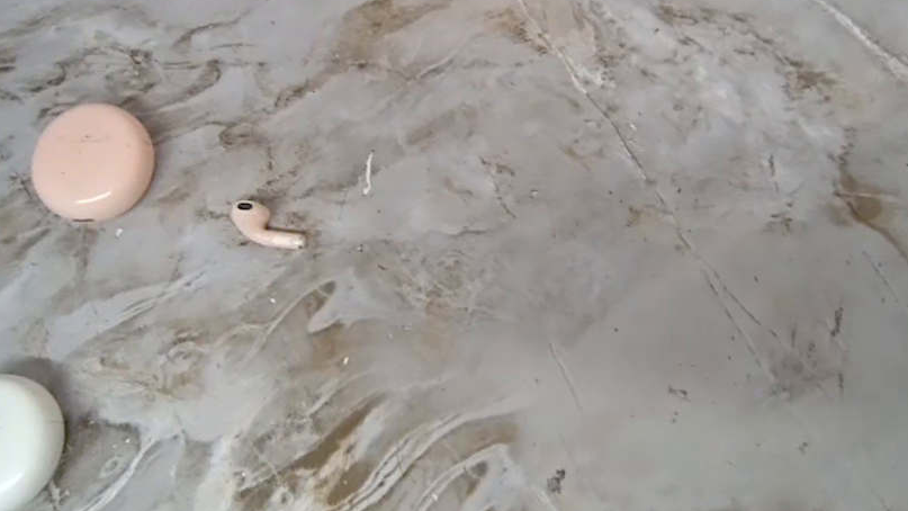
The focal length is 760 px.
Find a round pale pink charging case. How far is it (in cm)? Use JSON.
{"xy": [96, 144], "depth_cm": 32.3}
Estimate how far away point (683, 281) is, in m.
0.318
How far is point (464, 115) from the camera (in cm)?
34.5
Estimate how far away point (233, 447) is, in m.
0.303
